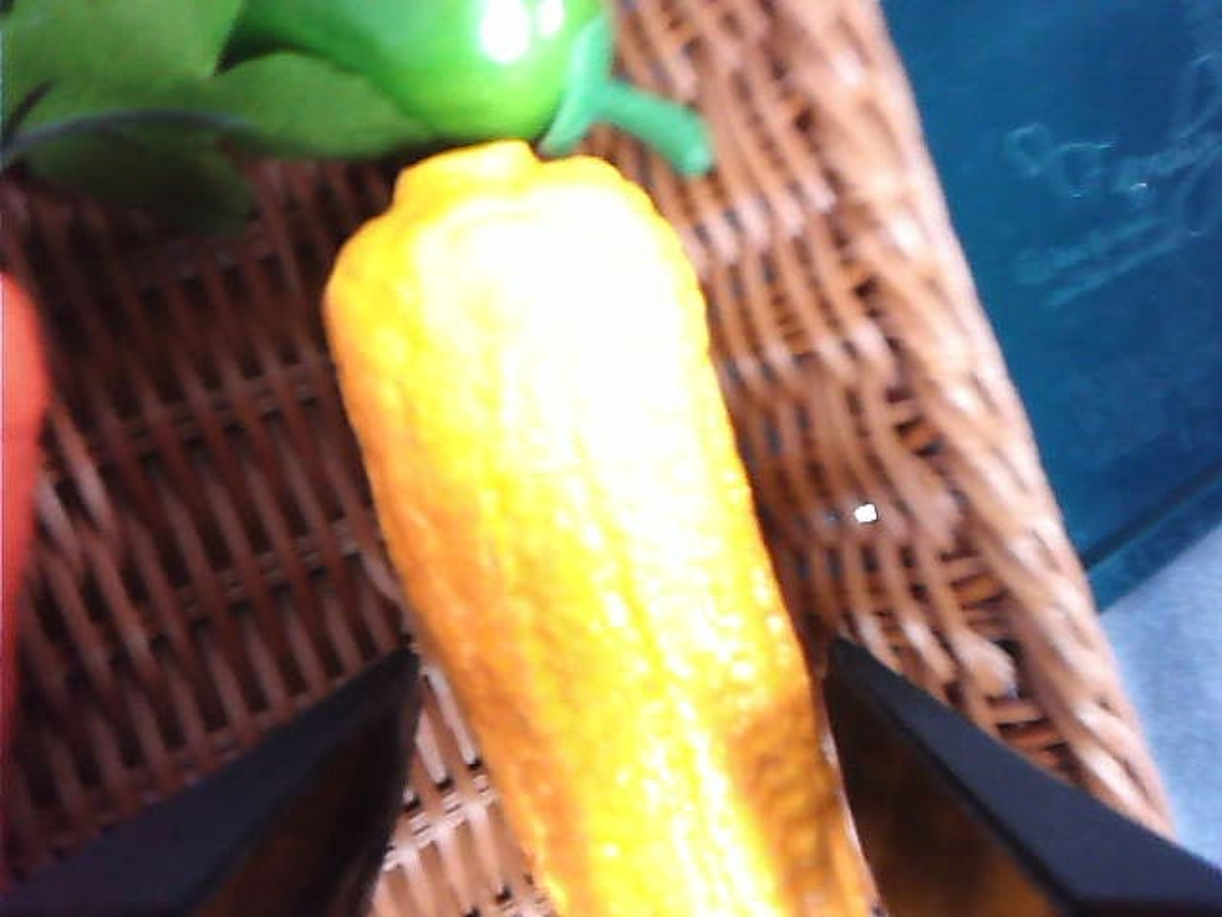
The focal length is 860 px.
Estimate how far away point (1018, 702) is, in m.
0.119
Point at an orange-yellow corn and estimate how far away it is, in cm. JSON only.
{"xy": [571, 535], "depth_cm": 9.5}
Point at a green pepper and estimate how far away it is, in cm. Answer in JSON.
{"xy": [459, 46], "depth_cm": 9.9}
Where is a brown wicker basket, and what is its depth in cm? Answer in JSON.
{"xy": [898, 442], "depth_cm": 11.8}
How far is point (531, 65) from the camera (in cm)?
10.3
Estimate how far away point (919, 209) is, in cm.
11.3
